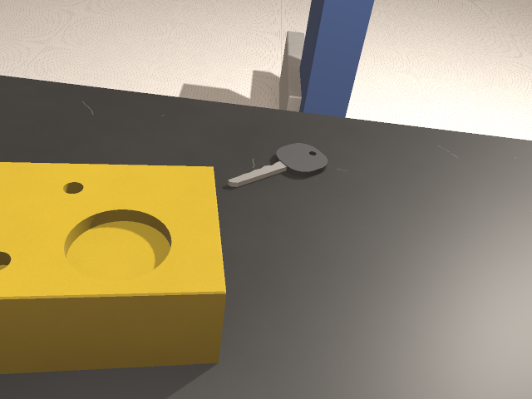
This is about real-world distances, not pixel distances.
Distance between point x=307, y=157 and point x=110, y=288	5.9 inches
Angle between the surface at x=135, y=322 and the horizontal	90 deg
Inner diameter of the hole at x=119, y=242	1.3 inches
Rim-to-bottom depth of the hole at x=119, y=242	0.2 inches
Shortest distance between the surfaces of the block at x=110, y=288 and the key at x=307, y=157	1.4 inches
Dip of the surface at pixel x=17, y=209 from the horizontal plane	0 deg
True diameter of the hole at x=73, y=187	0.3 inches
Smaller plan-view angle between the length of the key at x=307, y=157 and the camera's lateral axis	36 deg
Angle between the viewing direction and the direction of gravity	52 deg
